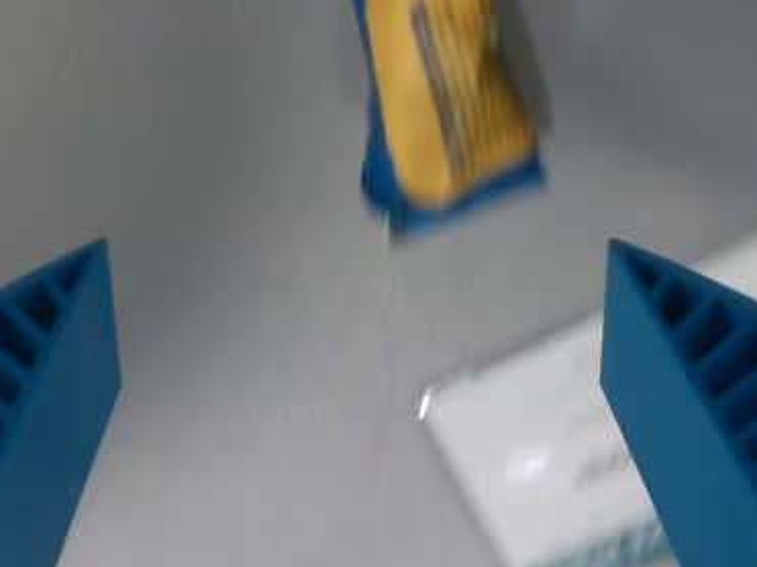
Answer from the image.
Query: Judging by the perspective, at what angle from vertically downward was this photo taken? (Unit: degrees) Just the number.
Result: 24
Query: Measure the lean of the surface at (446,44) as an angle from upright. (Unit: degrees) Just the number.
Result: 81
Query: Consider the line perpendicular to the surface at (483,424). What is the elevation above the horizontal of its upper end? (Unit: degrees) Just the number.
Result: 90
